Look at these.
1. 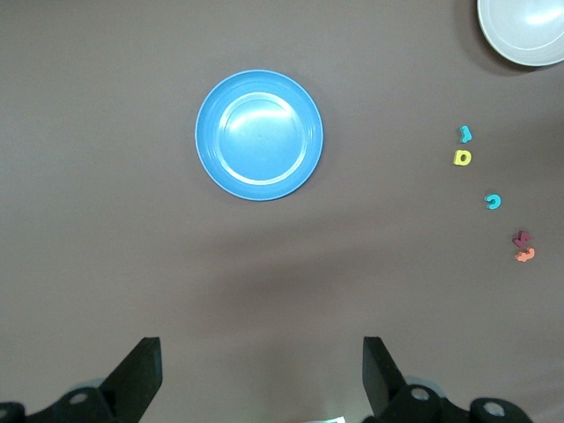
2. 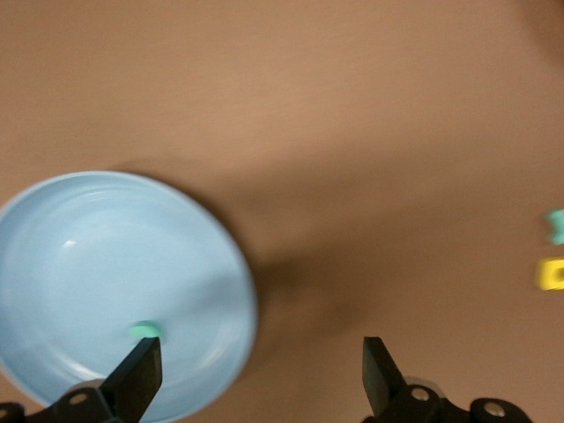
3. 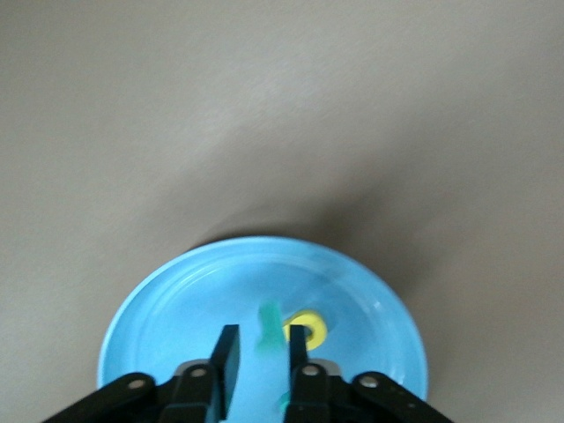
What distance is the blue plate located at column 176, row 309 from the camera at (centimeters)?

21.2

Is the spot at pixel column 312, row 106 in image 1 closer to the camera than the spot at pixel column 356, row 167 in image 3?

No.

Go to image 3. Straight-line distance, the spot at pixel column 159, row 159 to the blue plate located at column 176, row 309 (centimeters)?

9.3

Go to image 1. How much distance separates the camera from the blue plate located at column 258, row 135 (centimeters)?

54.4

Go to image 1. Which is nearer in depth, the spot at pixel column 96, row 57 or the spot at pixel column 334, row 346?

spot at pixel column 96, row 57

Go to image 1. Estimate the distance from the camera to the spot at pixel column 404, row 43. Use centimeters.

52.4

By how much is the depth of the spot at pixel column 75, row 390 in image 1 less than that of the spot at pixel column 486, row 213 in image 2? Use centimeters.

14.6

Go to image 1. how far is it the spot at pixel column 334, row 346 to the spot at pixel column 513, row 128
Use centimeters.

47.8

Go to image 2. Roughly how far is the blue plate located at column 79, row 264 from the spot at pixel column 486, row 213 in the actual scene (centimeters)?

30.5

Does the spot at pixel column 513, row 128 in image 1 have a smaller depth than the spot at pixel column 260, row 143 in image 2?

No.

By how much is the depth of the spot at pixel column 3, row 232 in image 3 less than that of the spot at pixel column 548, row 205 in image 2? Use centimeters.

4.4

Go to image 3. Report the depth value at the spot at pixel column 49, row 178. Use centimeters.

20.1

